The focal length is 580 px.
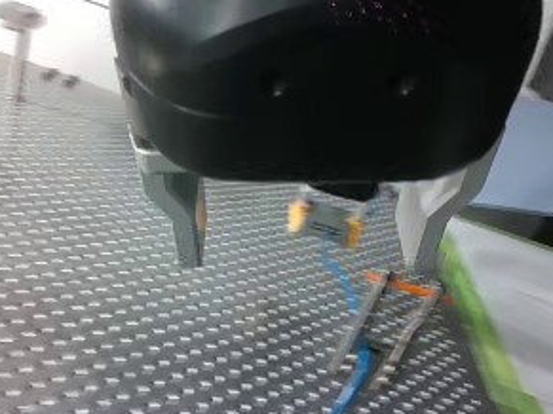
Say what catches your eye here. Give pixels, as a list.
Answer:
- orange-tipped clip (420,289)

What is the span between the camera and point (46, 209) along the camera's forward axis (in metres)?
0.512

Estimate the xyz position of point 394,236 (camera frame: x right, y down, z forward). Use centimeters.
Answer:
(15.2, 3.8, 74.8)

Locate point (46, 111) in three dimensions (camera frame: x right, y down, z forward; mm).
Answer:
(-281, -117, 705)

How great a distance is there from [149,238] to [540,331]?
0.459m

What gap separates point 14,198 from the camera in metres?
0.510

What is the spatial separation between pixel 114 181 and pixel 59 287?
201mm

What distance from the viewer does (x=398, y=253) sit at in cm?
70.2

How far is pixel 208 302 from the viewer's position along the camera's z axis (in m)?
0.475

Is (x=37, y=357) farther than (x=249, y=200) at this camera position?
No

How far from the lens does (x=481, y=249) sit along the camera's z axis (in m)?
0.822

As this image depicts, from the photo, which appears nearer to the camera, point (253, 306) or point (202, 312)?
point (202, 312)

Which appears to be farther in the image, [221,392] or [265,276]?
[265,276]

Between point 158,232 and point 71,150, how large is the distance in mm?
167

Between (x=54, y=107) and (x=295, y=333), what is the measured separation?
17.62 inches

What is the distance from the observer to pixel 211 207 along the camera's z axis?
2.075 feet

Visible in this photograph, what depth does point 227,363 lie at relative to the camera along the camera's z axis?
41.6 cm

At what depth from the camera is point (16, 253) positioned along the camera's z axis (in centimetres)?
44.2
